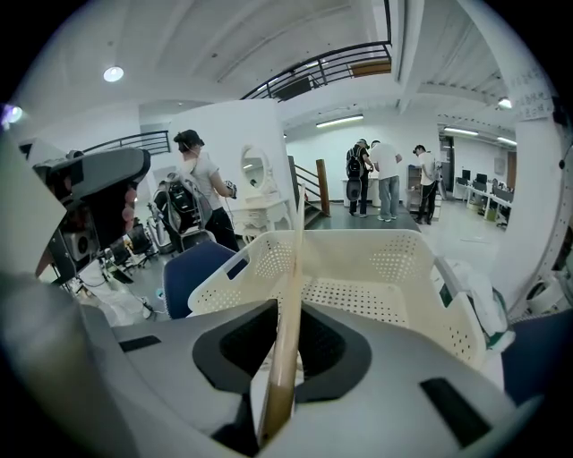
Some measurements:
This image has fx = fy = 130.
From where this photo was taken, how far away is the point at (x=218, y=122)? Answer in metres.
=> 1.727 m
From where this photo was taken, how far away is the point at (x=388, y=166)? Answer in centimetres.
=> 188.6 cm
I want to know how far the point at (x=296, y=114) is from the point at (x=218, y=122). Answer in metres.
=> 1.730 m
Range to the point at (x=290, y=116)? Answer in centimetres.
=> 253.3 cm
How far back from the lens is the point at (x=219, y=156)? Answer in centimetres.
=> 205.4 cm
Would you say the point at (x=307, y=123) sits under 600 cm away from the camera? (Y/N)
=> Y
